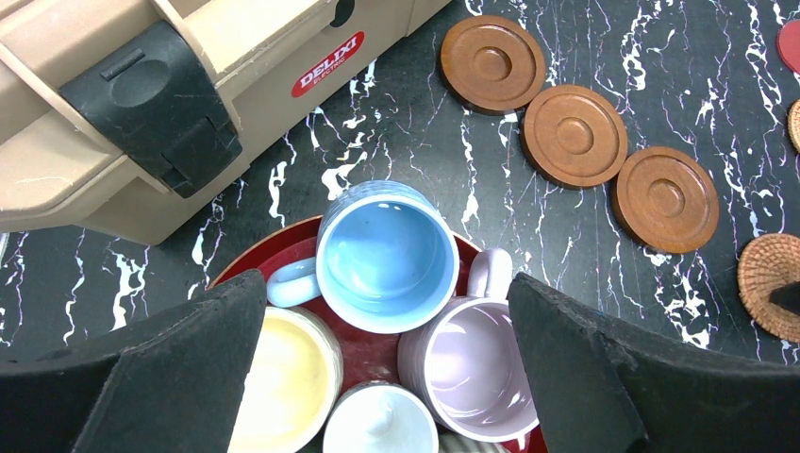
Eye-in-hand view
Prompt: Which horizontal direction in the frame leads the tan toolbox near (255, 28) to the blue mug? Return JSON.
Response: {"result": "right"}

Prompt: Left or right in the image: which way should the red oval label be moved to line up with the gripper? Return JSON.
Response: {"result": "right"}

Prompt: On the screen, to get to the blue mug, which vertical direction does the tan toolbox near (255, 28) need to take? Return JSON.
Response: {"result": "down"}

Prompt: Which vertical direction in the image is the blue mug from the red oval label? Answer up or down. Return JSON.
Response: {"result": "down"}

